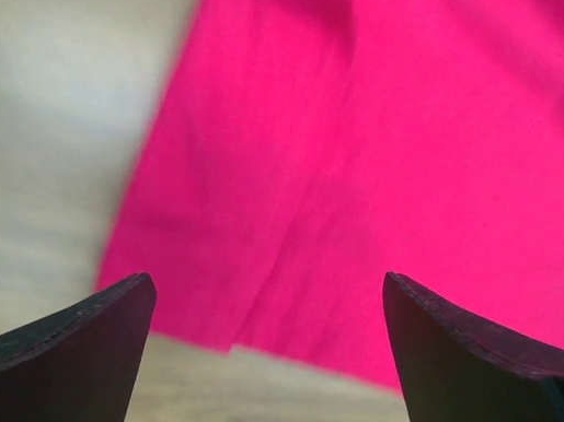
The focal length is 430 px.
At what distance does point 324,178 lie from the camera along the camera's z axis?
23.9cm

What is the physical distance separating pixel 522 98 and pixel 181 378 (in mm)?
264

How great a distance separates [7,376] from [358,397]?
0.236 metres

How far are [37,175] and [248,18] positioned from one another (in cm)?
12.7

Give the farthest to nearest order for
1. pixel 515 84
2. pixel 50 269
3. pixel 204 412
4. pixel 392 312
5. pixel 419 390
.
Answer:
pixel 515 84 > pixel 204 412 > pixel 50 269 > pixel 392 312 > pixel 419 390

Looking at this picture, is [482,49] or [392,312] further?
[482,49]

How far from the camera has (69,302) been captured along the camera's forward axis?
0.213m

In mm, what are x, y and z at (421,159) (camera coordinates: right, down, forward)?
(82, -30, 253)

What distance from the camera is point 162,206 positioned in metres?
0.218

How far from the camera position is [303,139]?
233 mm

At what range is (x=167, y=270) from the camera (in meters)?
0.223

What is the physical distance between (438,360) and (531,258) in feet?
0.760

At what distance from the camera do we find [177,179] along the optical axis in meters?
0.218

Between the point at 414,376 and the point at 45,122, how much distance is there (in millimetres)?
189

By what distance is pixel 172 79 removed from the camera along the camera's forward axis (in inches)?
8.32

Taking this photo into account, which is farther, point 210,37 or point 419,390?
point 210,37

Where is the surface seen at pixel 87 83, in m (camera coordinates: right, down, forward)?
(-0.091, -0.059, 0.202)

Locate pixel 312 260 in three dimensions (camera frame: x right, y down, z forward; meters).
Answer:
(0.018, 0.029, 0.244)

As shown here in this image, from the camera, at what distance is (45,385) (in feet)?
0.268

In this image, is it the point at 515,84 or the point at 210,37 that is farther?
the point at 515,84

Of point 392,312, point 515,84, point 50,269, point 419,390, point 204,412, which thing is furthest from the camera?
point 515,84

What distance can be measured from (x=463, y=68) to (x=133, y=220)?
0.670ft

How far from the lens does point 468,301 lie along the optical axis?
27.8 cm
